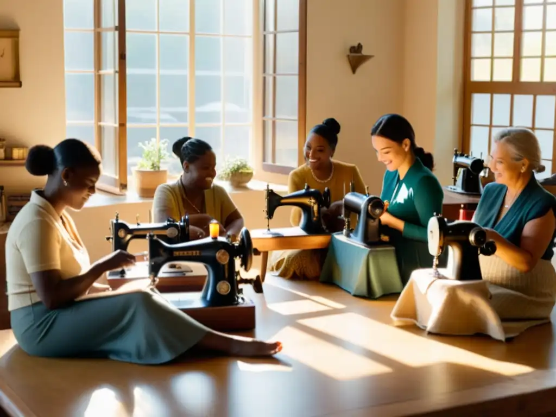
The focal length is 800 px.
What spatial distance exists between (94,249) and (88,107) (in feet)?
4.01

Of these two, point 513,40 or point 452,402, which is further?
point 513,40

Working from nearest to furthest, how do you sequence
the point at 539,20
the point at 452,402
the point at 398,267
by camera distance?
the point at 452,402
the point at 398,267
the point at 539,20

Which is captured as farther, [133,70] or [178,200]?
[133,70]

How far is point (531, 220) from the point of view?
3.22 metres

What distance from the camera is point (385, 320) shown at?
3.29 m

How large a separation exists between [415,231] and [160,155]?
3.19 m

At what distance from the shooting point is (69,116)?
251 inches

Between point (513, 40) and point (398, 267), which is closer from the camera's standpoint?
point (398, 267)

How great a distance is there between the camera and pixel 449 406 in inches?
93.8

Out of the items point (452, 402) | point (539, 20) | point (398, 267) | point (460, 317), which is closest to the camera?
point (452, 402)

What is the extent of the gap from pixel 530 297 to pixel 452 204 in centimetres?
197

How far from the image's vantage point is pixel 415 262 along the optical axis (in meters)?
3.82

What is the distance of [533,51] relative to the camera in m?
6.35

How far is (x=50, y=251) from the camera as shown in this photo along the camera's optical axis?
2781 millimetres

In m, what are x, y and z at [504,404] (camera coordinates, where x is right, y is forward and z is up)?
(0.70, 2.47, -0.60)

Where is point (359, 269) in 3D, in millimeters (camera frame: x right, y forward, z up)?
(372, 3676, -280)

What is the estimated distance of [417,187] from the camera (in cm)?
378

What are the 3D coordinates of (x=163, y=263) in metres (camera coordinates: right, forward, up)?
(-0.43, 3.04, -0.21)

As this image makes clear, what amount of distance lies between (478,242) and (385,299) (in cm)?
67

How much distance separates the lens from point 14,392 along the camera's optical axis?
247 centimetres

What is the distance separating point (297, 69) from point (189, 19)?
1012 mm

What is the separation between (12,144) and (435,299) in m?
3.70
